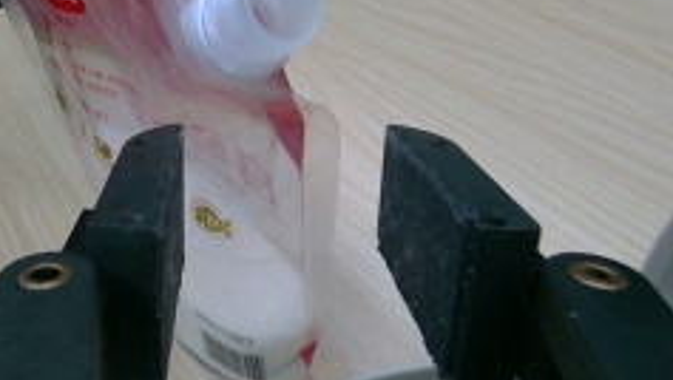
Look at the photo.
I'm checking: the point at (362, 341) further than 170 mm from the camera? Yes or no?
Yes.
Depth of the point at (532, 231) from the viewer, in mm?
78 mm.
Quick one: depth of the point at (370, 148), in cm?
35.0 cm.
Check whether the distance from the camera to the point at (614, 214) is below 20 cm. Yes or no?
No.
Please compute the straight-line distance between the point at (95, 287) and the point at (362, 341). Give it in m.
0.224 m.
